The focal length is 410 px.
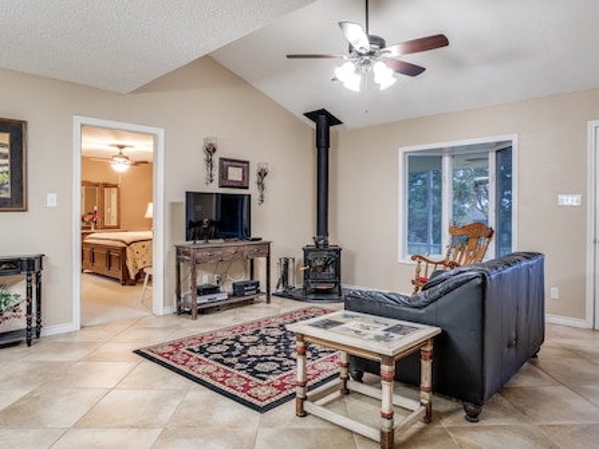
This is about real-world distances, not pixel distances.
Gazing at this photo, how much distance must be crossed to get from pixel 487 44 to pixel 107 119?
376 centimetres

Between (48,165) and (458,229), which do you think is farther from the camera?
(458,229)

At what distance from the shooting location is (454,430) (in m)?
2.11

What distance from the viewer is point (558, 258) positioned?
13.8 feet

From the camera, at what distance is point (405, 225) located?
5545 millimetres

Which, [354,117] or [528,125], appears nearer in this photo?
[528,125]

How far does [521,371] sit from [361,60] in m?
2.62

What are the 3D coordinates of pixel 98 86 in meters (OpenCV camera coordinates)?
(-1.95, -1.34, 4.03)

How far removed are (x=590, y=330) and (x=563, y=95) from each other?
2363 mm

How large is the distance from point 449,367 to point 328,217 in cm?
410

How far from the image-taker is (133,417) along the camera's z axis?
7.45 feet

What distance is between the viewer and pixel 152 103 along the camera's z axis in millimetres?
4481

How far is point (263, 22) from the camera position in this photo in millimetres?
2782

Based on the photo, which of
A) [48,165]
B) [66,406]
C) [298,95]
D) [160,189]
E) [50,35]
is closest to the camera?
[66,406]

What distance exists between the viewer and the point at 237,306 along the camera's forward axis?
195 inches

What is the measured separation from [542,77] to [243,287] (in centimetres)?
389

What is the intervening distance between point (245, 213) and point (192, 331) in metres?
1.63

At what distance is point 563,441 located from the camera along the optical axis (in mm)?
1993

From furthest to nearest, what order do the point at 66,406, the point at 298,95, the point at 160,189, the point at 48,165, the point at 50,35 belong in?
1. the point at 298,95
2. the point at 160,189
3. the point at 48,165
4. the point at 50,35
5. the point at 66,406

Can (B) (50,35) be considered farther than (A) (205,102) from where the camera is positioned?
No

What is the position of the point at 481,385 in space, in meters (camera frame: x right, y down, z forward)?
(0.95, 0.84, 2.13)

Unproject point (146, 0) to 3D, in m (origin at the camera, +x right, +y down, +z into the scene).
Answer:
(-0.92, -1.35, 2.51)

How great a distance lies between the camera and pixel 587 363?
10.0ft
